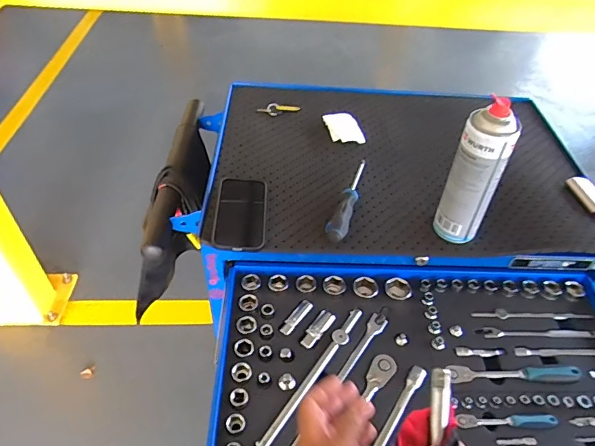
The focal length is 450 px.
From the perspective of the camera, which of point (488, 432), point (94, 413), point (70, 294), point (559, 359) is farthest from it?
point (70, 294)

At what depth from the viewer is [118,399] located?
1.522m

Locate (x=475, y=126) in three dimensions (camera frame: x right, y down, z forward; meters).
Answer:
(0.229, -0.124, 0.568)

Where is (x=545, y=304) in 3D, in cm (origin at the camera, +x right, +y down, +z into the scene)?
(40.9, 13.3, 72.3)

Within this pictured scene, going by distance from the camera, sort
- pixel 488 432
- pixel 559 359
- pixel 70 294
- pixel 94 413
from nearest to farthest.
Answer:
pixel 488 432, pixel 559 359, pixel 94 413, pixel 70 294

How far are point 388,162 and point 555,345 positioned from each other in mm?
405

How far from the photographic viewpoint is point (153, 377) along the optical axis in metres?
1.540

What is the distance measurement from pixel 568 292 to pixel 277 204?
1.679 ft

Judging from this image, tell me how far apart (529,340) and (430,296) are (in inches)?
6.23

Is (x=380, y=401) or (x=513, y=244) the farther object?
(x=513, y=244)

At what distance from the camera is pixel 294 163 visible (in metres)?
0.801

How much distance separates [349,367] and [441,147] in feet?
1.499

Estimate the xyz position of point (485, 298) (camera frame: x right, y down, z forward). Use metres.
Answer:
(0.305, 0.122, 0.714)

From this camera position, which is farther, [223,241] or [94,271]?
[94,271]

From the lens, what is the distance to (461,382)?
2.021 ft

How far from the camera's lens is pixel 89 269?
1.854 metres

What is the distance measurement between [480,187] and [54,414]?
59.27 inches

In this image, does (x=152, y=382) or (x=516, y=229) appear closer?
(x=516, y=229)

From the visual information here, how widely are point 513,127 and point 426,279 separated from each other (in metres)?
0.275

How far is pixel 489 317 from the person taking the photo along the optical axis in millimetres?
692

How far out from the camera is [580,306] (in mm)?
728

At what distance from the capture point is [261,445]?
54.1cm

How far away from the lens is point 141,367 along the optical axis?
1.542 metres
